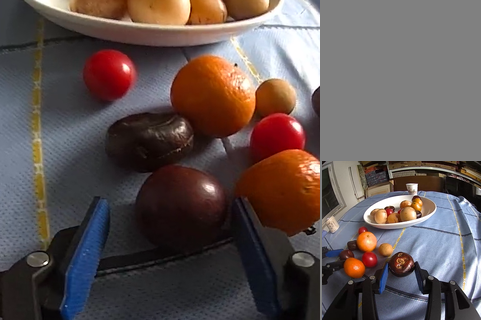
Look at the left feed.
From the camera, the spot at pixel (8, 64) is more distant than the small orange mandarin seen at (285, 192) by 7.2cm.
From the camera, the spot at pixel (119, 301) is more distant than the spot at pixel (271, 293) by 5.0cm.
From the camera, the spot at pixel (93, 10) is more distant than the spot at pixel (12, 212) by 4.8cm.
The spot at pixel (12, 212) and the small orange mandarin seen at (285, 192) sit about 12.8cm from each other.
